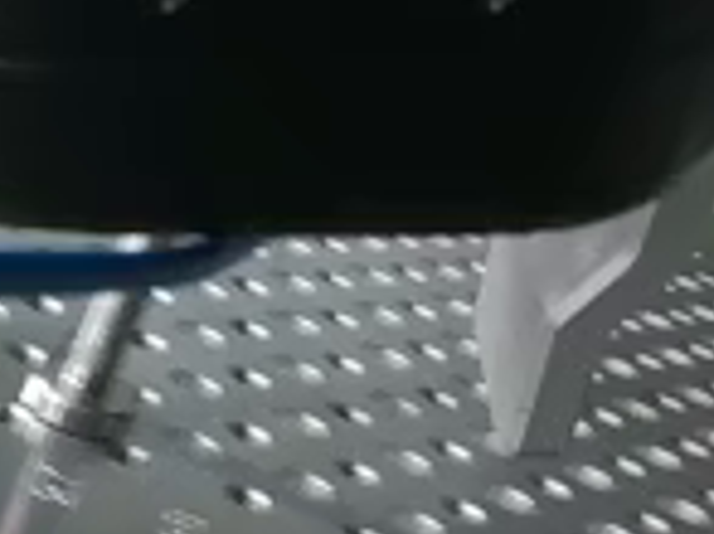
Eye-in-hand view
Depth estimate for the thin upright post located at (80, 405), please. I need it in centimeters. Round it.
Around 23 centimeters.
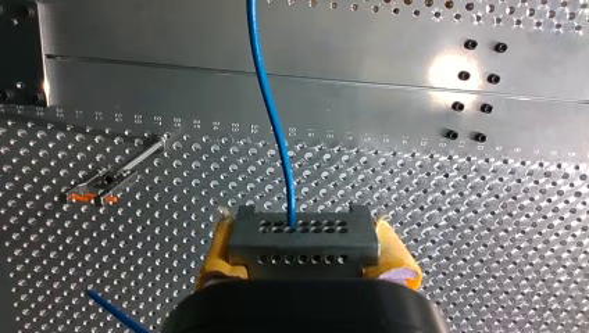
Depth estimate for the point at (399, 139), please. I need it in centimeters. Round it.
Around 44 centimeters.
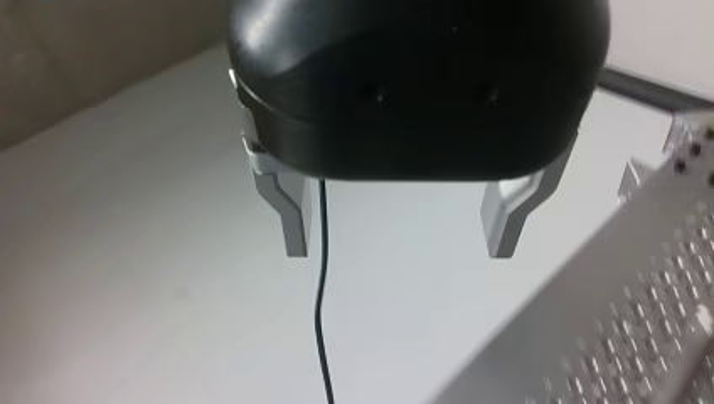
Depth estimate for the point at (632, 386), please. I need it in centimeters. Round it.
Around 34 centimeters.
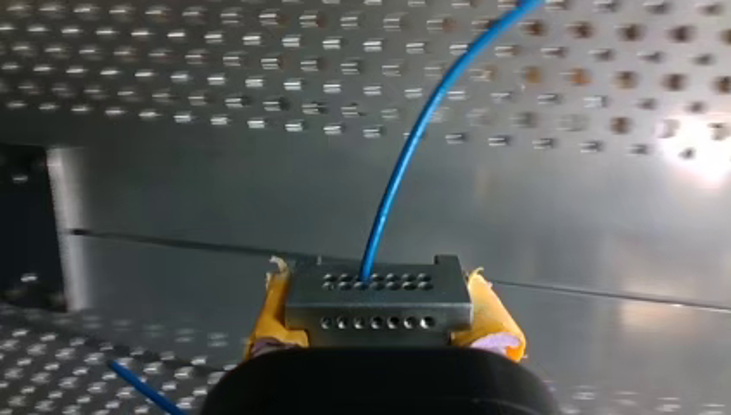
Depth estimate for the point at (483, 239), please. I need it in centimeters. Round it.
Around 26 centimeters.
